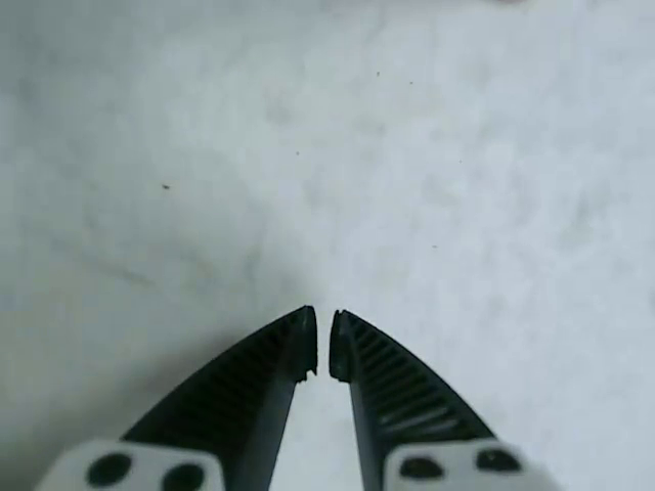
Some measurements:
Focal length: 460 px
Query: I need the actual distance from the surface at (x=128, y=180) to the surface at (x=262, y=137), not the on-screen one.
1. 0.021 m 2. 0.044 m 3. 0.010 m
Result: 2.
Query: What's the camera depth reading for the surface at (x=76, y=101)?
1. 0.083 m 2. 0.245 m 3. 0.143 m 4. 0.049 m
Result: 3.
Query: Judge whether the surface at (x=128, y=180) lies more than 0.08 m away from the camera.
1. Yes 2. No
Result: 1.
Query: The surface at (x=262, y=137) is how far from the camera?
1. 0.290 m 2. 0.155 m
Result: 2.
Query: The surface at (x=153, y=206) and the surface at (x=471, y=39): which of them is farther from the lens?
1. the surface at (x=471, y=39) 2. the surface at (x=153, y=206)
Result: 1.
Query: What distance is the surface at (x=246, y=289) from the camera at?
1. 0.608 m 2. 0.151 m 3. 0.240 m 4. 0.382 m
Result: 2.
